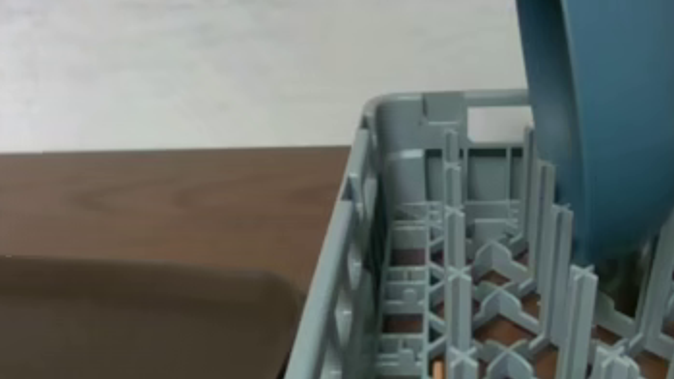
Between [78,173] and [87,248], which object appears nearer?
[87,248]

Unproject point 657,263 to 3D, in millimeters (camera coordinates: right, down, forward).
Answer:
(165, 38, 304)

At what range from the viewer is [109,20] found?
23.82 inches

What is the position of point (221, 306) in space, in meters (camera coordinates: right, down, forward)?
(-0.073, 0.075, 0.407)

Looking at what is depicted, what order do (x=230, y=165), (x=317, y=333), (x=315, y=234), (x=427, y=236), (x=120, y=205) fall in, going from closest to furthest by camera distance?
(x=317, y=333)
(x=427, y=236)
(x=315, y=234)
(x=120, y=205)
(x=230, y=165)

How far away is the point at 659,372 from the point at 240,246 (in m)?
0.298

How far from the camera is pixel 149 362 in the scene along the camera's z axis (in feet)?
1.203

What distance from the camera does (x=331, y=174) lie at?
1.866ft

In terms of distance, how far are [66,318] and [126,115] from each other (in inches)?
10.96

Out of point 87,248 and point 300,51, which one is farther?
point 300,51

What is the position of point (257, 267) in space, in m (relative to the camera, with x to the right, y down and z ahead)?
(-0.054, 0.056, 0.448)

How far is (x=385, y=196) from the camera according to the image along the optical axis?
1.467 ft

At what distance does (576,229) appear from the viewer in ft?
0.867

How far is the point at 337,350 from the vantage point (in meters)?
0.250

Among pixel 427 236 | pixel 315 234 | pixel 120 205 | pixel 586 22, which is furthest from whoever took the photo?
pixel 120 205

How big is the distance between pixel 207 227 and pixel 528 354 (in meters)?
0.283

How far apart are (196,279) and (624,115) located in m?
0.303

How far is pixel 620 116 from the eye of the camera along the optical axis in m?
0.208

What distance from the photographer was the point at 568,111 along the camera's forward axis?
346 millimetres

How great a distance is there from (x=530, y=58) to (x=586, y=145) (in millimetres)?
165

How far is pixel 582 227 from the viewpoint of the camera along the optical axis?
9.62 inches

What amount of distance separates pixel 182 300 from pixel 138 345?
4.5 centimetres

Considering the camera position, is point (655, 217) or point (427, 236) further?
point (427, 236)
